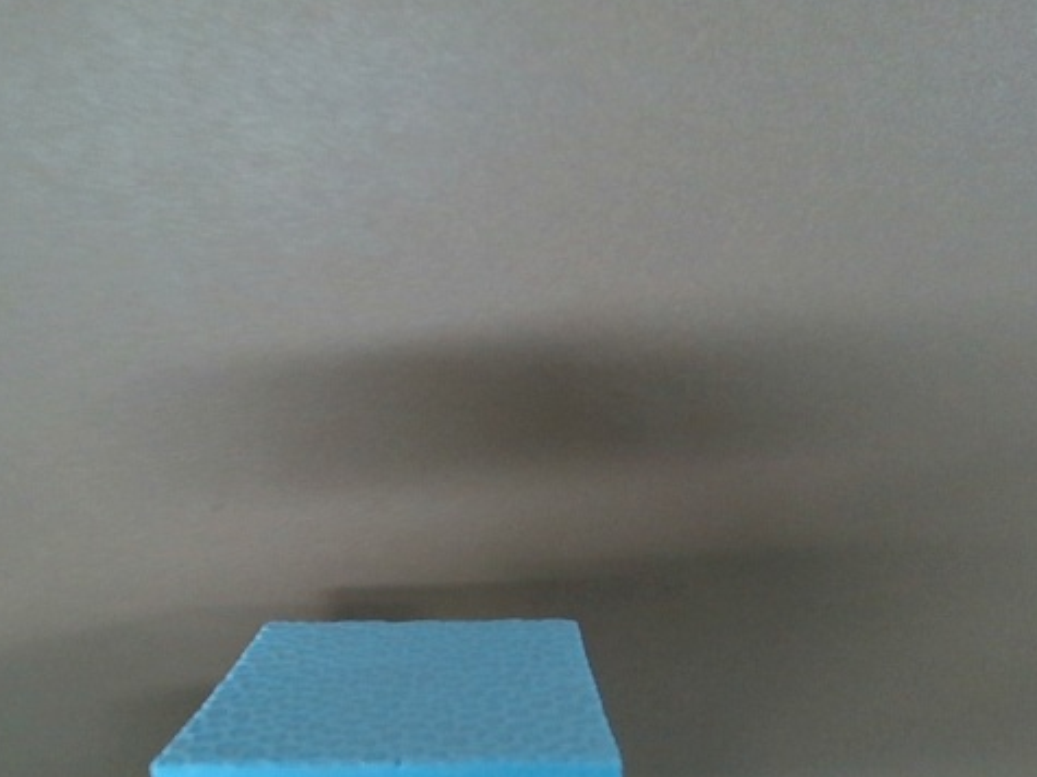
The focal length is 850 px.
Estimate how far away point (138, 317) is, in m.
0.173
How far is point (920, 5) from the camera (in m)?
0.162
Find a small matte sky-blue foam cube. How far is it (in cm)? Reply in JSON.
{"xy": [426, 760], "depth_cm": 10.3}
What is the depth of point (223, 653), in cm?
19.8
